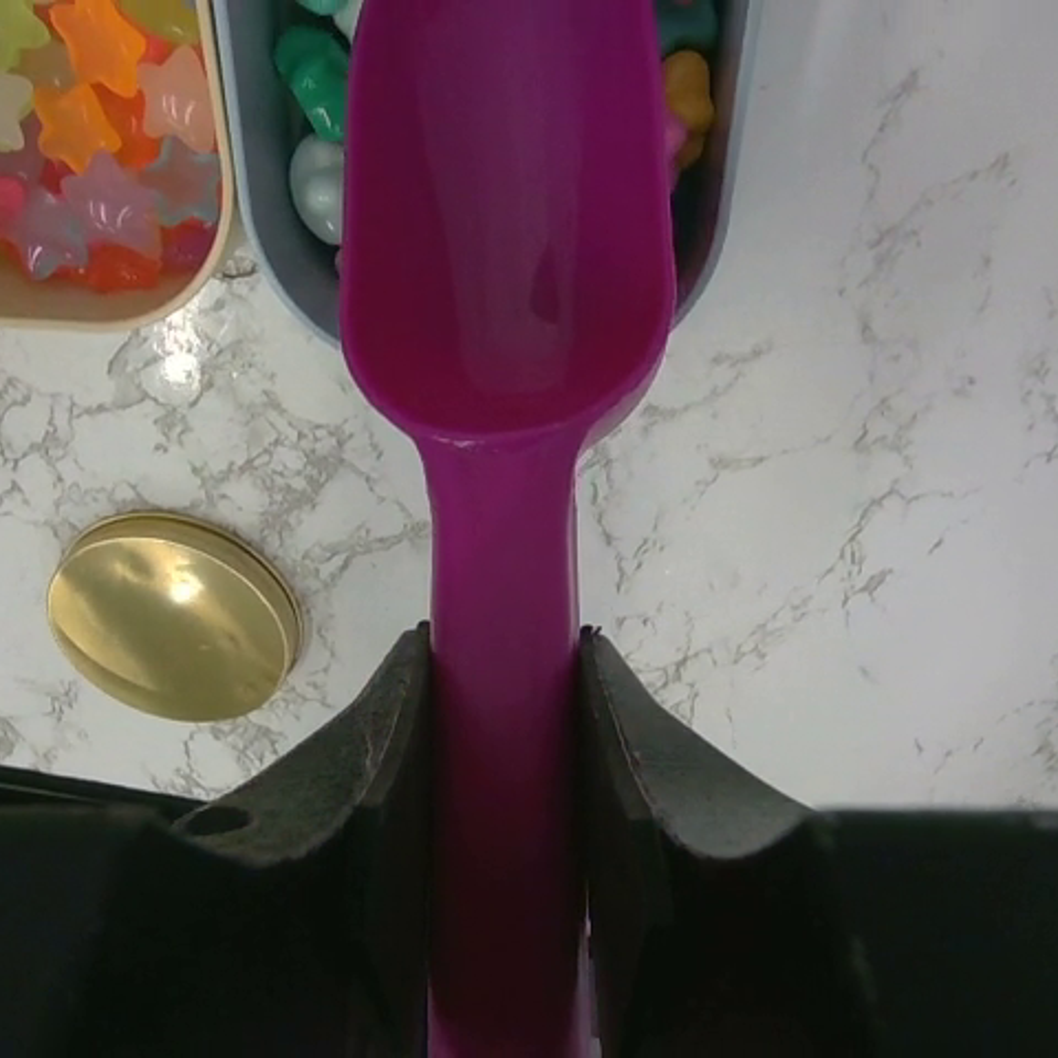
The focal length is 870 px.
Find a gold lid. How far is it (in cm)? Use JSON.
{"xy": [175, 618], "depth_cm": 28.7}
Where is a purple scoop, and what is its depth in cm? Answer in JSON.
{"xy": [508, 225], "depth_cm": 12.1}
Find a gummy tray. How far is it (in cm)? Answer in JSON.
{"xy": [267, 122], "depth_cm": 18.2}
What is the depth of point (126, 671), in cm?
30.1
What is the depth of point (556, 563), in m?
0.120
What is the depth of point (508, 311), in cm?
12.0
